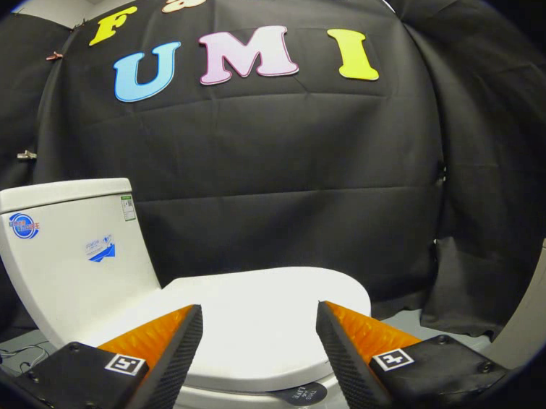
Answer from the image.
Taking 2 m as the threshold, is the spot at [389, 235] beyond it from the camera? no
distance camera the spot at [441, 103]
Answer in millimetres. around 686 mm
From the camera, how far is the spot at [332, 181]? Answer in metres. around 0.763 m
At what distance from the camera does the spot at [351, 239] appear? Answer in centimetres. around 78.2 cm
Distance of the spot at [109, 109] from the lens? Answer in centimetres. around 72.5 cm
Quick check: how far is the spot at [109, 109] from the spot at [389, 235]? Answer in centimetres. around 123.1 cm
